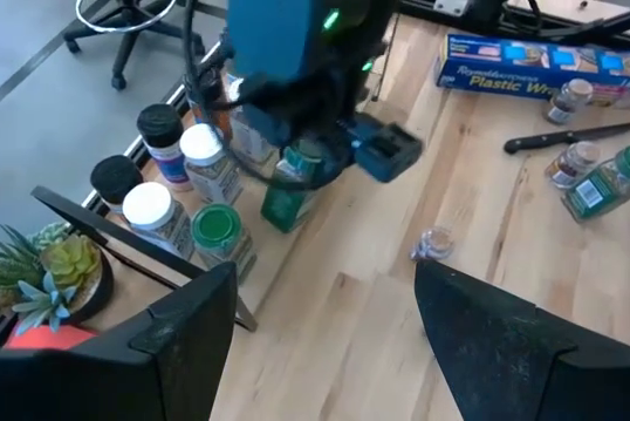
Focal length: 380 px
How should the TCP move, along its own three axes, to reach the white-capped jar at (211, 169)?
Left: 9.0 centimetres, down: 3.5 centimetres, forward: 28.4 centimetres
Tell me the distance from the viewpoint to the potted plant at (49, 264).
40.1 centimetres
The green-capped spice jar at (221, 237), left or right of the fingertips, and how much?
Left: 6.9 centimetres
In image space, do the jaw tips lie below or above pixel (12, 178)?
Below
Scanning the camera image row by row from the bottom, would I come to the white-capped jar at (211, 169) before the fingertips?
No
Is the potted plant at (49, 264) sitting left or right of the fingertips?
Left
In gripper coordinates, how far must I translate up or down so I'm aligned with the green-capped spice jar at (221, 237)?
Down: 7.8 centimetres
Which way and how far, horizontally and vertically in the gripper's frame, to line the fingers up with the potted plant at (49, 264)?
Left: 26.5 centimetres, down: 13.3 centimetres
